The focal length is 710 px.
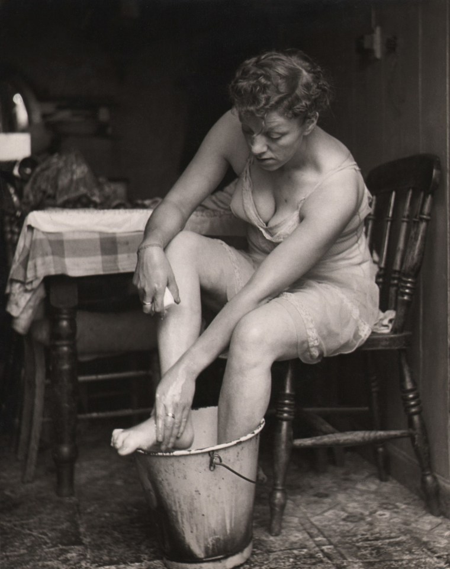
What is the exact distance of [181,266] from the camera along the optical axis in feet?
5.87

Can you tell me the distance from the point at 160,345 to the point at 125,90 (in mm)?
3508

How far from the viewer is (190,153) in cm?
483

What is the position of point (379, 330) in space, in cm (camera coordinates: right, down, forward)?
(45, 13, 206)

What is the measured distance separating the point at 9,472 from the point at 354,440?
1298 mm

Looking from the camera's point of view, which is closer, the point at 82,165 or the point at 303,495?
the point at 303,495

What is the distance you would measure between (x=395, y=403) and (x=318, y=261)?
2.22ft

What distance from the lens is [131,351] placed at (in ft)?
8.73

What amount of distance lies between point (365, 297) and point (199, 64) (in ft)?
10.2

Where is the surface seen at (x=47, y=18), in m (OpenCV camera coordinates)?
(-1.18, -1.76, 4.72)

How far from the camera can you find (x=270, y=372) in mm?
1813

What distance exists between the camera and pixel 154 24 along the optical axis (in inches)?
187

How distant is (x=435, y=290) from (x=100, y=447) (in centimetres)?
147

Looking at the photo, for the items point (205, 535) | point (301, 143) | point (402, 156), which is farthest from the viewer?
point (402, 156)

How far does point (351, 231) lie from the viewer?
200 cm

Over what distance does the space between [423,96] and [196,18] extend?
9.46 ft

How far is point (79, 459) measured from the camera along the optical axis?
2680 mm

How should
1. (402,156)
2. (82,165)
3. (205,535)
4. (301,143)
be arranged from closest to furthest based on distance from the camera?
1. (205,535)
2. (301,143)
3. (402,156)
4. (82,165)

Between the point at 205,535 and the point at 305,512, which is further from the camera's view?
the point at 305,512

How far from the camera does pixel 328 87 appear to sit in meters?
1.84

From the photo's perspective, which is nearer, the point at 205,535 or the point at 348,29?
the point at 205,535

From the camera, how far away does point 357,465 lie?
2.50 metres

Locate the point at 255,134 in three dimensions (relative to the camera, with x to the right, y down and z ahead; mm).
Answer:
(75, -368, 1751)
